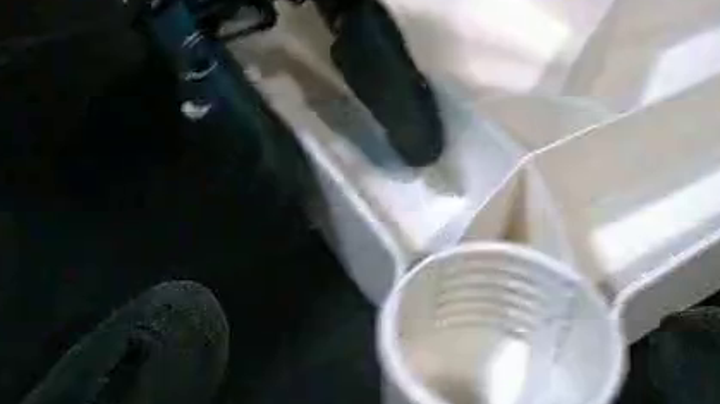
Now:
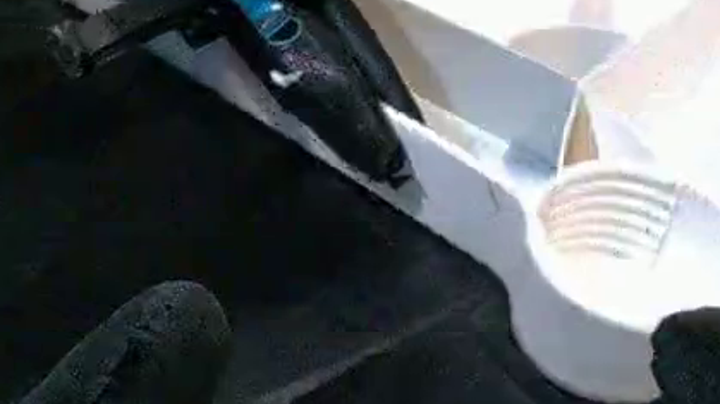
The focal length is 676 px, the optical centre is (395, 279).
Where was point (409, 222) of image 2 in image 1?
moved
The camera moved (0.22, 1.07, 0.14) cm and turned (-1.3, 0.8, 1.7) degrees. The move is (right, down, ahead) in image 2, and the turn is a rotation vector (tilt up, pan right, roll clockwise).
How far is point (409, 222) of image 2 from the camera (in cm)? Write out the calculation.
Match in image 1: it moved, so can't triangulate
Estimated depth ≈ 20.1 cm
